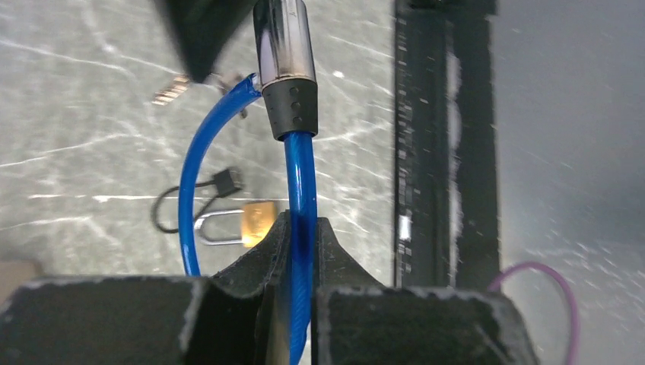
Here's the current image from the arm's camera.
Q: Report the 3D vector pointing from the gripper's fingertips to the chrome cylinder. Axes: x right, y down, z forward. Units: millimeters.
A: (-9, -76, -30)
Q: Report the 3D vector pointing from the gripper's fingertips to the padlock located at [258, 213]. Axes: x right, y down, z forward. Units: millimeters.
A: (-75, 20, 277)
